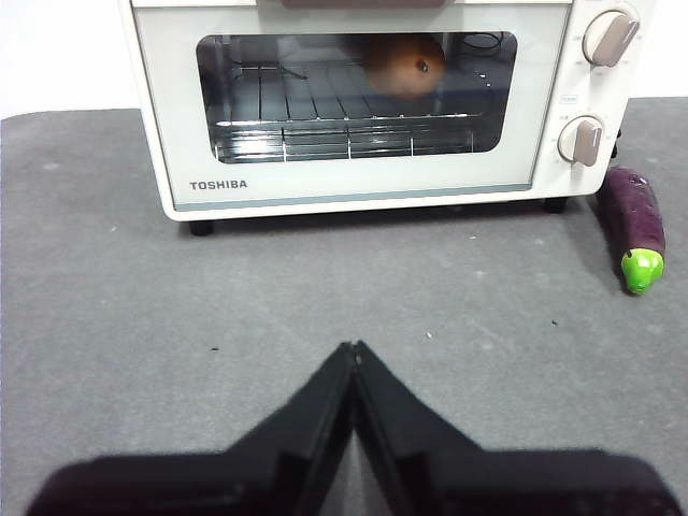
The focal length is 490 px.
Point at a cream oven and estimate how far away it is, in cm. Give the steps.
Location: (364, 187)
Edges: (143, 124), (620, 124)
Size in the image = 620 - 143 = 477 px
Physical size ≈ 35.6 cm
Distance = focal length · physical size / size in the image = 490 · 35.6 / 477 = 36.6 cm
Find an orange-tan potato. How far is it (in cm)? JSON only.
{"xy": [404, 65], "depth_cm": 34.2}
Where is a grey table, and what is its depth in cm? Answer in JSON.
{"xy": [160, 321], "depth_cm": 31.9}
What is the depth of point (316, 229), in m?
0.420
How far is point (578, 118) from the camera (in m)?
0.378
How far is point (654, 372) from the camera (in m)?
0.285
